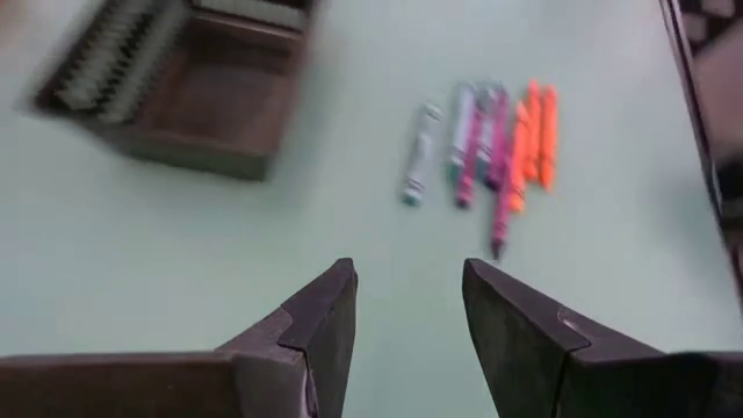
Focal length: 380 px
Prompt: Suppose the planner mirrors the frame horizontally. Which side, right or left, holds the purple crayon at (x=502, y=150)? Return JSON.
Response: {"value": "left"}

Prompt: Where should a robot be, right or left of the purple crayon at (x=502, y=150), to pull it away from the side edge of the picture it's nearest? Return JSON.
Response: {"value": "left"}

